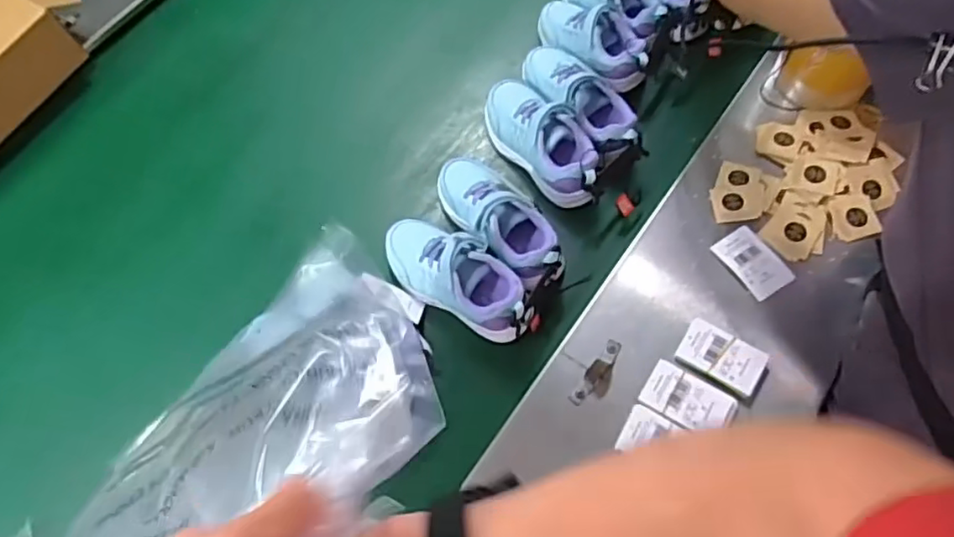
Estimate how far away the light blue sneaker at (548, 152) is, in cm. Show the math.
Edges: (487, 95), (593, 196)
True span parallel to the image plane ≈ 17.4 cm
Span in the image = sqrt((593 - 487)^2 + (196 - 95)^2) = 146 px
Focal length ≈ 630 px
Distance from the camera = focal length * true span / span in the image = 630 * 17.4 / 146 = 75.1 cm
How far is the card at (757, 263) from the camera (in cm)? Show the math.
Edges: (727, 235), (778, 290)
True span parallel to the image plane ≈ 8.2 cm
Span in the image = sqrt((778 - 727)^2 + (290 - 235)^2) = 75 px
Distance from the camera = focal length * true span / span in the image = 630 * 8.2 / 75 = 68.9 cm
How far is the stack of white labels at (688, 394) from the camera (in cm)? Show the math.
Edges: (648, 377), (729, 422)
True span parallel to the image plane ≈ 9.1 cm
Span in the image = sqrt((729 - 648)^2 + (422 - 377)^2) = 93 px
Distance from the camera = focal length * true span / span in the image = 630 * 9.1 / 93 = 61.6 cm
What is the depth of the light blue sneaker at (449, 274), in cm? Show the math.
Edges: (386, 232), (531, 318)
True span parallel to the image plane ≈ 18.2 cm
Span in the image = sqrt((531 - 386)^2 + (318 - 232)^2) = 169 px
Distance from the camera = focal length * true span / span in the image = 630 * 18.2 / 169 = 67.8 cm
